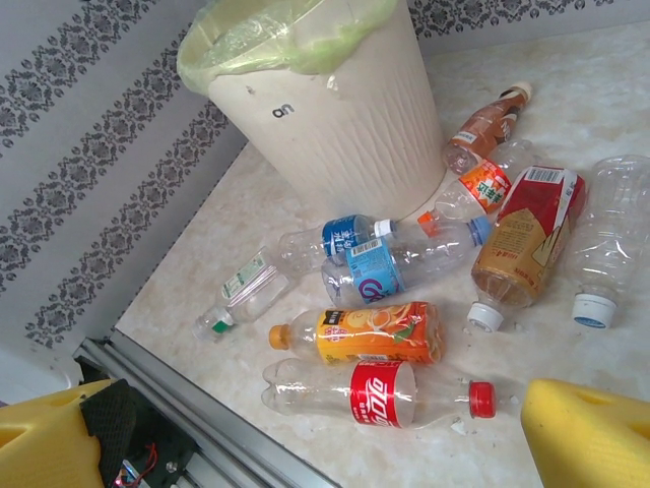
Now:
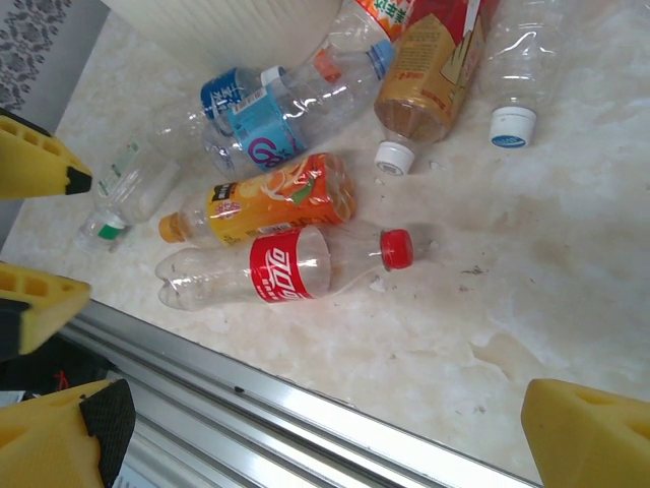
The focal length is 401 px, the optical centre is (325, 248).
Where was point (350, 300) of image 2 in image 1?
[432, 435]
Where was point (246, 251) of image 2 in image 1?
[346, 373]
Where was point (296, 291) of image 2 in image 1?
[387, 419]
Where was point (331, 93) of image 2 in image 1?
[432, 249]
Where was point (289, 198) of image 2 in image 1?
[391, 336]
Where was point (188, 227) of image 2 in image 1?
[293, 338]
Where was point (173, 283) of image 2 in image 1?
[278, 387]
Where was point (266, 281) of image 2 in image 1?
[363, 404]
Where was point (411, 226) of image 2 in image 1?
[494, 378]
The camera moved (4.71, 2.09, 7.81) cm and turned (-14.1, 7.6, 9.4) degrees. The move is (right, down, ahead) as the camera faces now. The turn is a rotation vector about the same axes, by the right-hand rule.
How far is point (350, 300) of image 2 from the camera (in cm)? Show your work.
Same point in image 1: (432, 435)
Lens distortion: small
Corrected for the turn = (432, 435) rotated by (14.1, -7.6, -9.4) degrees = (389, 309)
Parallax in x = 389 - 350 = 39 px
Pixels from centre = 389 - 325 = 64 px
Depth = (focal length × move right - pixels from centre × move ahead) / parallax = (401 × 4.71 - 64 × 7.81) / 39 = (1888.71 - 499.84) / 39 = 1388.87 / 39 = 35.6 cm
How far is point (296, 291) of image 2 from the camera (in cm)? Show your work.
Same point in image 1: (387, 419)
Lens distortion: small
Corrected for the turn = (387, 419) rotated by (14.1, -7.6, -9.4) degrees = (348, 303)
Parallax in x = 348 - 296 = 52 px
Pixels from centre = 348 - 325 = 23 px
Depth = (focal length × move right - pixels from centre × move ahead) / parallax = (401 × 4.71 - 23 × 7.81) / 52 = (1888.71 - 179.63) / 52 = 1709.08 / 52 = 32.9 cm
